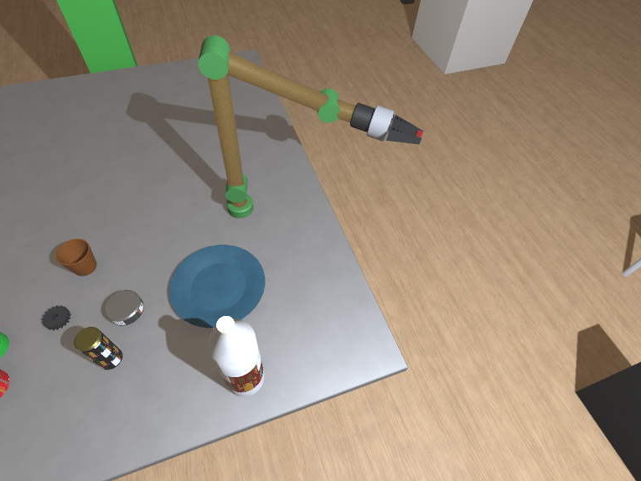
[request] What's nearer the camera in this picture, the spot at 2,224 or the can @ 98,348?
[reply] The can @ 98,348
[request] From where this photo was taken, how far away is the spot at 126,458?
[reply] Approx. 83.2 centimetres
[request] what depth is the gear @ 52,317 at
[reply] Approx. 98.6 centimetres
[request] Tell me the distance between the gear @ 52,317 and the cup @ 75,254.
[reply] Approx. 17.3 centimetres
